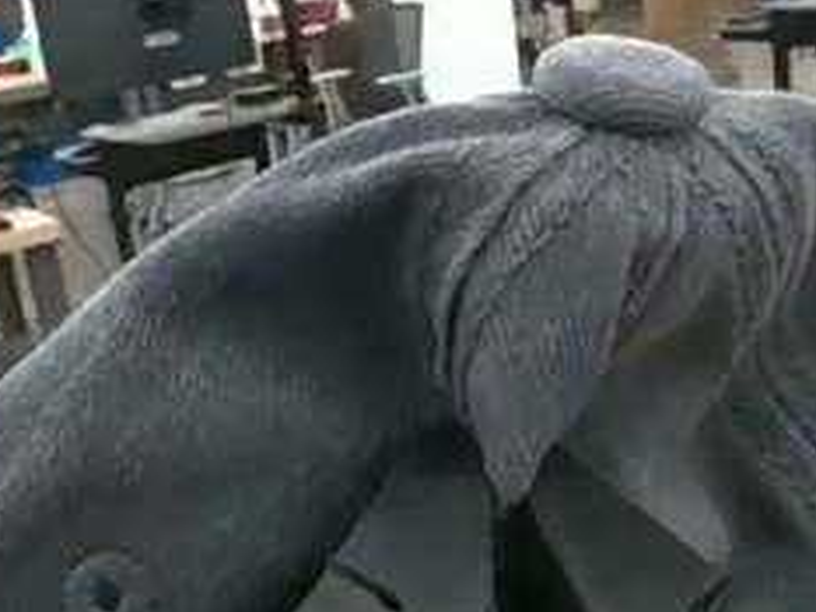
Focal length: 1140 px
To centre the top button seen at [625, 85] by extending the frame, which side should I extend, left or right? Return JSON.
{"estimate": "right"}
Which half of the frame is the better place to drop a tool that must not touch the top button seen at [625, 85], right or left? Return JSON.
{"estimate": "left"}
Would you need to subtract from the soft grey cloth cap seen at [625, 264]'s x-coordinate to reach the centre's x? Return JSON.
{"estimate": "yes"}
